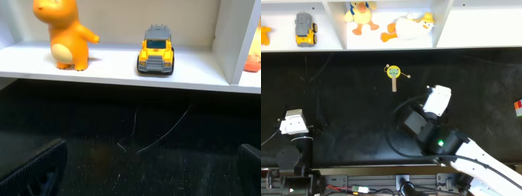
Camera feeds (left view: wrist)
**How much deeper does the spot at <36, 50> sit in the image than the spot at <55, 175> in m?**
By about 0.359 metres.

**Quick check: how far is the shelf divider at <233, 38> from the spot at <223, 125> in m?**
They're about 0.157 metres apart.

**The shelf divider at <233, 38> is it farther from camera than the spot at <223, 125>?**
no

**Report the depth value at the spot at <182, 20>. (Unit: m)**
Roughly 0.409 metres.

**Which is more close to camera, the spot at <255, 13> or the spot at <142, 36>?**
Closer: the spot at <255, 13>

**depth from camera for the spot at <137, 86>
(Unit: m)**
Looks like 0.453 metres.

